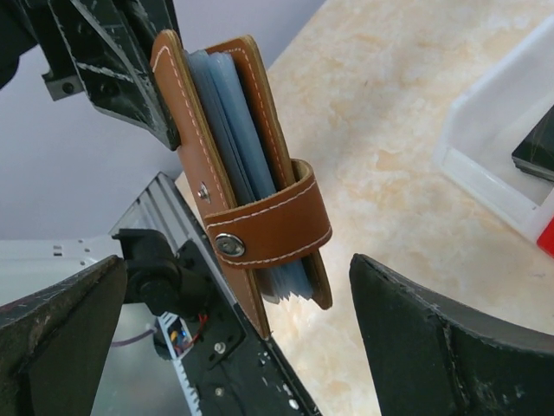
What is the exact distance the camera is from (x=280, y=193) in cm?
10.9

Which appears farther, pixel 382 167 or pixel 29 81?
pixel 29 81

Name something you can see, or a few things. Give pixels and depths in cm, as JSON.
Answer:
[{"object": "holder", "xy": [244, 165], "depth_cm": 11.8}]

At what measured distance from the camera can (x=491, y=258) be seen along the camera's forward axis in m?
0.35

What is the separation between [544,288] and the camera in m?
0.32

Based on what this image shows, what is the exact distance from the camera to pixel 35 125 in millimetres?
575

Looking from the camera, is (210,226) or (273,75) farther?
(273,75)

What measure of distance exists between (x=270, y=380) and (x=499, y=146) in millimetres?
340

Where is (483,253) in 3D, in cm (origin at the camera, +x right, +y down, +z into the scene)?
(18.7, 4.2, 35.5)

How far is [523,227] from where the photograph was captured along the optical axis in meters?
0.31

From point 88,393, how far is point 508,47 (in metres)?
0.50

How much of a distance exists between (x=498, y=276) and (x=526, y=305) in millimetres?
31

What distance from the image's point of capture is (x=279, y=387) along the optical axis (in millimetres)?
408

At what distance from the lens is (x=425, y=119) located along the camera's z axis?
1.469 ft

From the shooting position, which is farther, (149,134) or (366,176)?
(149,134)

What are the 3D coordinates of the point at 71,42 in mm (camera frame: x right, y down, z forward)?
(-100, -81, 174)

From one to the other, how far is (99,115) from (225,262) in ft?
1.98

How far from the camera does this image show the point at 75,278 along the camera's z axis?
107 mm
